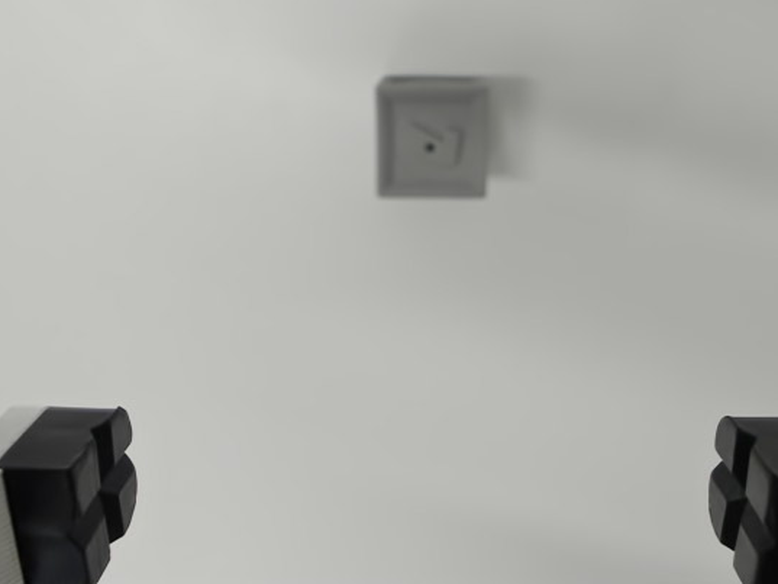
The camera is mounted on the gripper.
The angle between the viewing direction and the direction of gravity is 21°.
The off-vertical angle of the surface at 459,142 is 87°.
